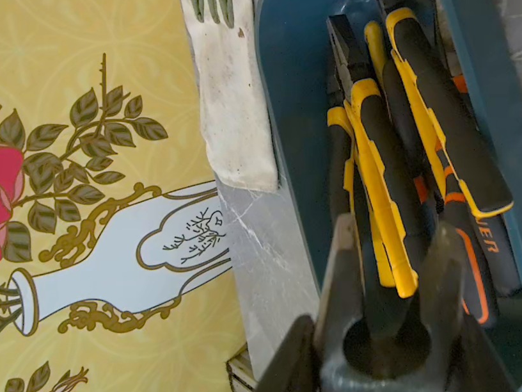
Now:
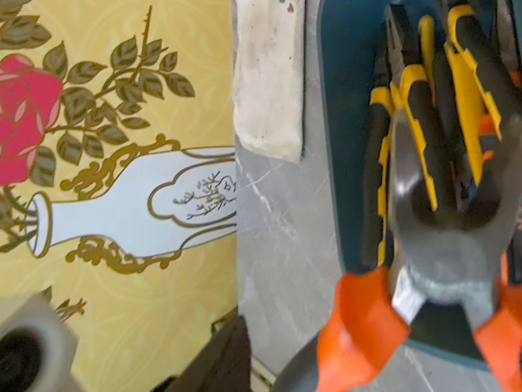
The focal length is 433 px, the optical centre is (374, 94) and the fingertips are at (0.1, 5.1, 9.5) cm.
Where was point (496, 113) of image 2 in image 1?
[441, 132]
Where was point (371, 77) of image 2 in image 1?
[325, 97]
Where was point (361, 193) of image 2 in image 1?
[330, 225]
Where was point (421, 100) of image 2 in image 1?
[375, 117]
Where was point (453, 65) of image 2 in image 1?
[401, 73]
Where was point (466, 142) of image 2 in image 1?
[427, 155]
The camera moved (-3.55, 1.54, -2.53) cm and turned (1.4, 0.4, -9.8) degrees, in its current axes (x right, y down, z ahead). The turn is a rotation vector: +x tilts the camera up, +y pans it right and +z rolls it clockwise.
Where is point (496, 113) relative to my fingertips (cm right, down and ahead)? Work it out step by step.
In image 1: (441, 132)
Lens distortion: small
Corrected for the turn = (441, 132) rotated by (-1.4, -0.4, 9.8) degrees = (430, 153)
Parallax in x = 430 - 496 = -66 px
Pixels from centre = 430 - 374 = 56 px
Depth = (focal length × move right - pixels from centre × move ahead) / parallax = (433 × (-3.55) - 56 × (-2.53)) / (-66) = (-1537.15 - (-141.68)) / (-66) = -1395.47 / (-66) = 21.1 cm
Right of the camera = (x - centre x) × depth / focal length = (496 - 374) × 21.1 / 433 = 5.9 cm
Down from the camera = (y - centre y) × depth / focal length = (113 - 94) × 21.1 / 433 = 0.9 cm
From the fingertips = (right, down, depth) - fingertips = (5.9, 0.9, 21.1) - (0.1, 5.1, 9.5) = (5.8, -4.2, 11.6) cm
Would the fingertips close on that exact spot? no
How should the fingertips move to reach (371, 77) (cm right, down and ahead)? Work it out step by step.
In image 1: (325, 97)
Lens distortion: small
Corrected for the turn = (325, 97) rotated by (-1.4, -0.4, 9.8) degrees = (321, 99)
Parallax in x = 321 - 371 = -50 px
Pixels from centre = 321 - 374 = -53 px
Depth = (focal length × move right - pixels from centre × move ahead) / parallax = (433 × (-3.55) - (-53) × (-2.53)) / (-50) = (-1537.15 - 134.09) / (-50) = -1671.24 / (-50) = 33.4 cm
Right of the camera = (x - centre x) × depth / focal length = (371 - 374) × 33.4 / 433 = -0.2 cm
Down from the camera = (y - centre y) × depth / focal length = (77 - 94) × 33.4 / 433 = -1.3 cm
From the fingertips = (right, down, depth) - fingertips = (-0.2, -1.3, 33.4) - (0.1, 5.1, 9.5) = (-0.3, -6.4, 23.9) cm
Would the fingertips close on that exact spot? no
